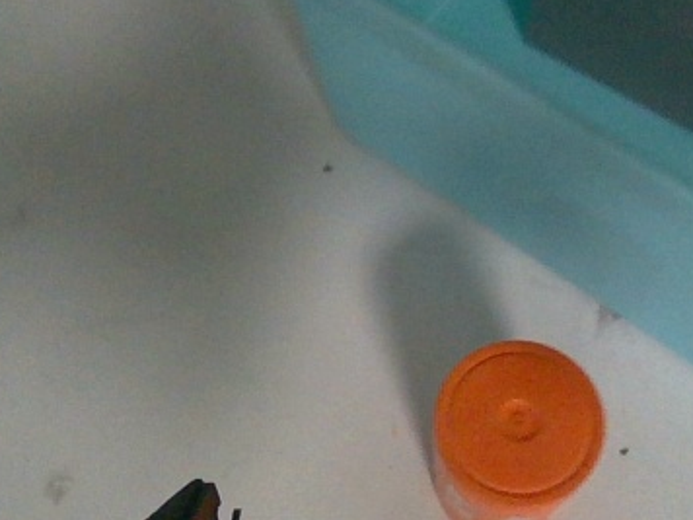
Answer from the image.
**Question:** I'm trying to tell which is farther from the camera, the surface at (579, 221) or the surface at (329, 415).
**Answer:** The surface at (329, 415)

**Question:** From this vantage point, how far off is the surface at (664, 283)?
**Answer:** About 236 millimetres

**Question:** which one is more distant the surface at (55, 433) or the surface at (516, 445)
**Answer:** The surface at (55, 433)

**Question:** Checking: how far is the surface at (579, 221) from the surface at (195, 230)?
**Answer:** About 154 millimetres

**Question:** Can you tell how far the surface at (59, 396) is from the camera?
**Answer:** About 293 millimetres

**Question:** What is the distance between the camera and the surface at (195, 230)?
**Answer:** About 321 millimetres

